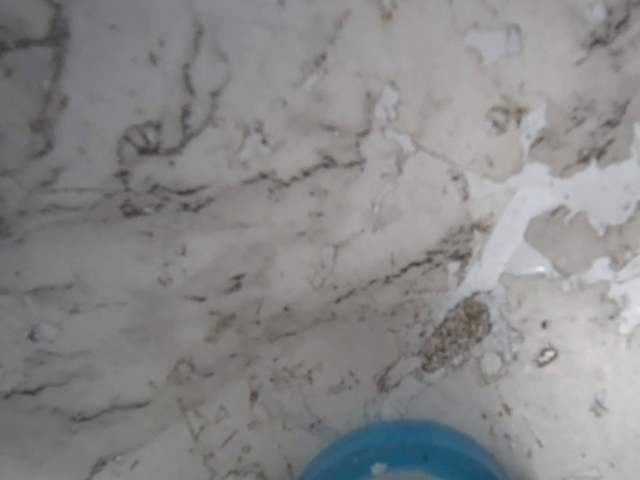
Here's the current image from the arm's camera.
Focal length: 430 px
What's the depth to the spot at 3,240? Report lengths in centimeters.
Roughly 9.6 centimeters from the viewpoint.

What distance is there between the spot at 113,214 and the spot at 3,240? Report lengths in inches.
The distance is about 0.9 inches.

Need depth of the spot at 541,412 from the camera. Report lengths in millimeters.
It's 83 millimeters away.

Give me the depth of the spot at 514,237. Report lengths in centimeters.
It's about 8.1 centimeters away.

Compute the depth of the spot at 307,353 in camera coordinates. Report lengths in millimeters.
Roughly 90 millimeters from the viewpoint.

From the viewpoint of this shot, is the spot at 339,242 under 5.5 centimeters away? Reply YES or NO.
NO

